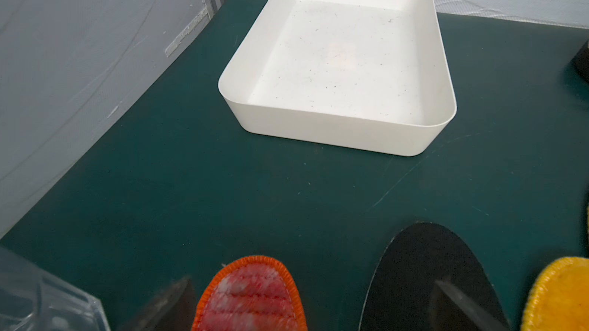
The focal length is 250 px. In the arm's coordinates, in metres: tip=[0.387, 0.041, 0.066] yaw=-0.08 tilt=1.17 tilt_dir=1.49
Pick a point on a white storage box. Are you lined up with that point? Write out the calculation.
White storage box: pixel (335, 73)
Going straight down, the gripper lands at: (315, 324)
Gap right in the image ~ 0.025 m
Gap up in the image ~ 0.219 m
Image right, in the arm's axes = (cos(yaw), sin(yaw)) = (cos(-0.08), sin(-0.08)) = (0.997, -0.080)
Image up, in the arm's axes = (-sin(yaw), cos(yaw)) = (0.080, 0.997)
Move = gap right * image right + gap up * image up = 0.025 * (0.997, -0.080) + 0.219 * (0.080, 0.997) = (0.042, 0.216) m
Goal = tip + move = (0.387, 0.041) + (0.042, 0.216) = (0.429, 0.257) m
Distance to move = sqrt(0.042**2 + 0.216**2) = 0.220 m
Lined up (within 0.02 m)? 0.220 >= 0.02, so no
